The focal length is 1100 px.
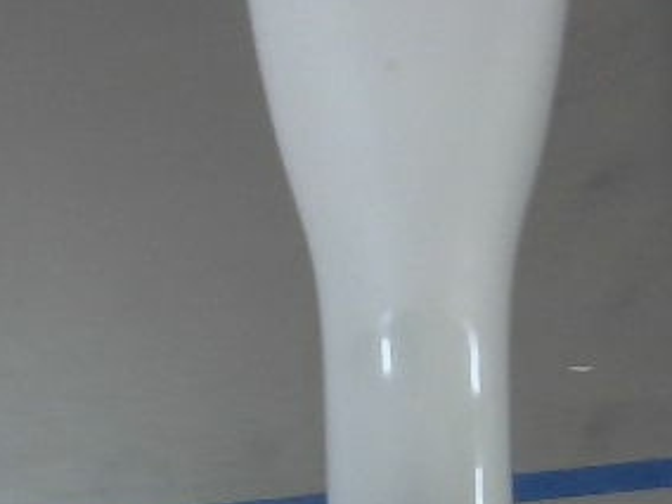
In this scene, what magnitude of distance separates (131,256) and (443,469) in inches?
8.85

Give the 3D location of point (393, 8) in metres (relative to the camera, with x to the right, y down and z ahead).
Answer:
(0.007, -0.028, 0.130)

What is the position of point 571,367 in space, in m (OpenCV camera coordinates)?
(0.074, 0.036, 0.342)

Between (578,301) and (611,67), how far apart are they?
70mm

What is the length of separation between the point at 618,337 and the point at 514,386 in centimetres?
3.5

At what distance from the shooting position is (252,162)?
33.4 centimetres

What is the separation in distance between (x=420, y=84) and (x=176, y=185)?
214 mm

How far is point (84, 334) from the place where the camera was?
13.46 inches

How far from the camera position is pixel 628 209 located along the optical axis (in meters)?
0.335

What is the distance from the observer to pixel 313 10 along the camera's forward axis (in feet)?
0.434

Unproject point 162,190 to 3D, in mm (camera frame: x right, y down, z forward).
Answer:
(-52, -18, 335)

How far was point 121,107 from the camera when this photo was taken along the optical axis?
1.090 feet

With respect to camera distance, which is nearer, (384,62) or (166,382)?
(384,62)

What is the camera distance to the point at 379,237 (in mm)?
131

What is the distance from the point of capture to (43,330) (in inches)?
13.45

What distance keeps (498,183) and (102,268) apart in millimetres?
226

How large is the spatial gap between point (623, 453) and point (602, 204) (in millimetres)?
80

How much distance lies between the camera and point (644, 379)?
0.342 m

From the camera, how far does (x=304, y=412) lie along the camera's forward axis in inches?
13.57

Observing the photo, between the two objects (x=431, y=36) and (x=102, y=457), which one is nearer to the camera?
(x=431, y=36)

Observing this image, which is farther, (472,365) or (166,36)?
(166,36)
